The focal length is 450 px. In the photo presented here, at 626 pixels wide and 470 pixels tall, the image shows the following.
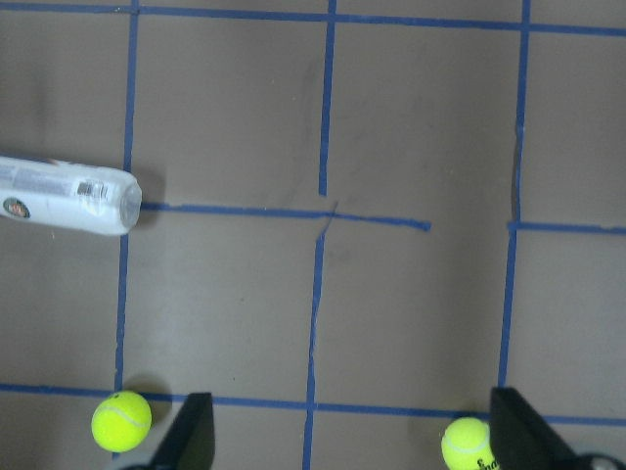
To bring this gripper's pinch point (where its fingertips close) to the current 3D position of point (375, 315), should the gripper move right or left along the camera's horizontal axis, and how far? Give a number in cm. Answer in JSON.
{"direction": "right", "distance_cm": 6.3}

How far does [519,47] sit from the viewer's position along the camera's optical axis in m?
0.55

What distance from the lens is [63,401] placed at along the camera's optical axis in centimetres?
57.3

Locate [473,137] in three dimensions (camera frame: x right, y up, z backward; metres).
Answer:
(0.195, 0.121, -0.555)

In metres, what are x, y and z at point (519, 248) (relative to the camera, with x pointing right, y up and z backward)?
(0.252, -0.014, -0.558)

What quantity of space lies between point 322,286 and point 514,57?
0.36m

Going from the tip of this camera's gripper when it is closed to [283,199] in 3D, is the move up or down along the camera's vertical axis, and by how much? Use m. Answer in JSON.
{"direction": "up", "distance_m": 0.104}

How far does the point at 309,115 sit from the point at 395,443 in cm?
42.0

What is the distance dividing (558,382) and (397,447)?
216 millimetres

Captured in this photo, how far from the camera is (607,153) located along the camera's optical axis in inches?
21.74

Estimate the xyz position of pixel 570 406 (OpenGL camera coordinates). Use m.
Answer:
(0.318, -0.211, -0.561)

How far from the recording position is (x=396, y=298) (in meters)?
0.56

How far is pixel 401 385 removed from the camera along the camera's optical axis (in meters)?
0.56

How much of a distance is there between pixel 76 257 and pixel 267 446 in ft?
1.10

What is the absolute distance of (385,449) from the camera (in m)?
0.57

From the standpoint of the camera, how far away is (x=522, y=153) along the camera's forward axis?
0.55m

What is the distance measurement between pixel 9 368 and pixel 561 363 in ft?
2.27

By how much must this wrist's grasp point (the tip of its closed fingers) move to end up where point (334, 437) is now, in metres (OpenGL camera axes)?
(0.012, -0.193, -0.407)

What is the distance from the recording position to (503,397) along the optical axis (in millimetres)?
137

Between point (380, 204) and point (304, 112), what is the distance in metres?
0.15

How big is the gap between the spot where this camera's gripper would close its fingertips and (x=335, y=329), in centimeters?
40.8

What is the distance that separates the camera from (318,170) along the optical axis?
559 mm
